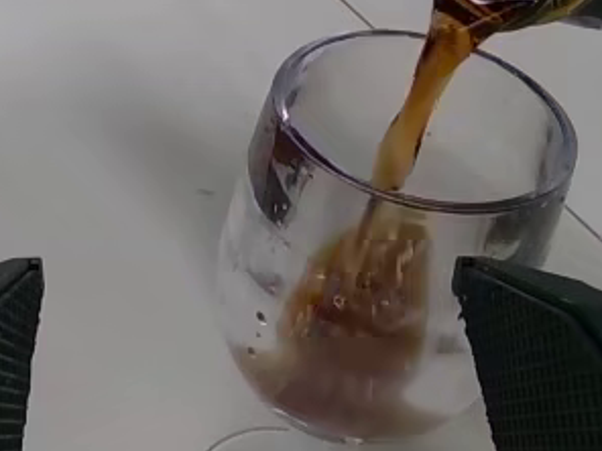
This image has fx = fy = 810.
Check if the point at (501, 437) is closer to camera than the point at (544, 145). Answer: Yes.
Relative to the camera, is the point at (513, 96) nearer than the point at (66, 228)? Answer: Yes.
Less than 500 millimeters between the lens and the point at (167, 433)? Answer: Yes.
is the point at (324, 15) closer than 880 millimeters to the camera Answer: Yes.
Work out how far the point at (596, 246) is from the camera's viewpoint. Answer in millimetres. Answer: About 407 millimeters.
